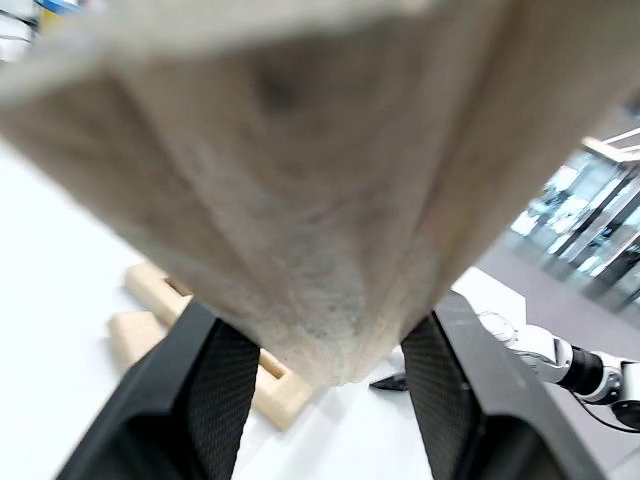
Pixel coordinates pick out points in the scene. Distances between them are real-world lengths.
How much is the distance from the spot at pixel column 29, row 388 to the spot at pixel column 377, row 398? 31.6 cm
Please report the distance between the lens and the spot at pixel column 377, row 398. 35.1 cm
Could you estimate how far the spot at pixel column 411, row 385 is from the camera? 7.9 cm
Can you tell how far the spot at pixel column 49, row 328 is from the camera? 26.5 cm
